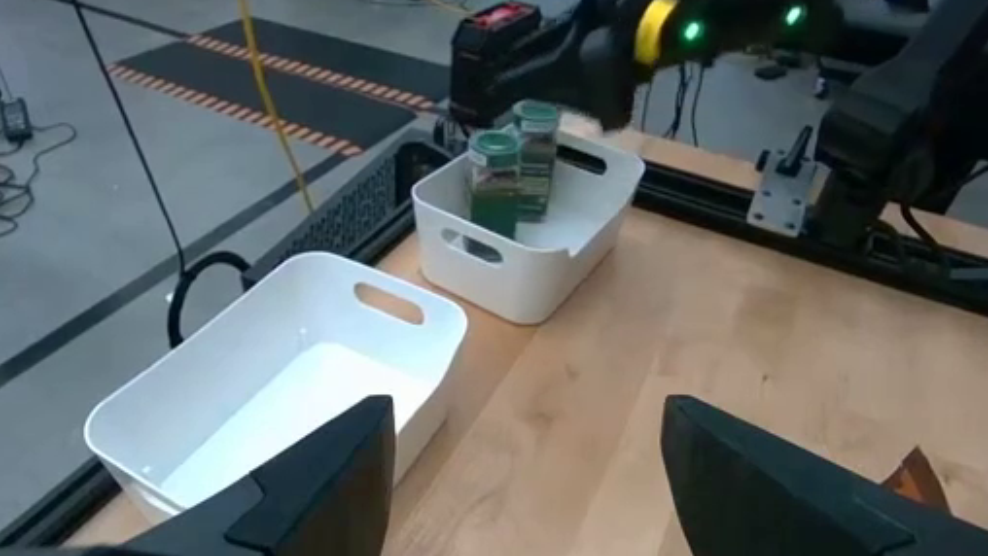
- If the camera pans right, will the small white tray near [300, 348] drift toward the middle of the frame?
[A] no
[B] yes
- [A] no
- In normalised coordinates running from -1 at the right edge to +1 at the left edge, is the small white tray near [300, 348]'s horizontal coordinate negative or positive?
[A] positive
[B] negative
- [A] positive
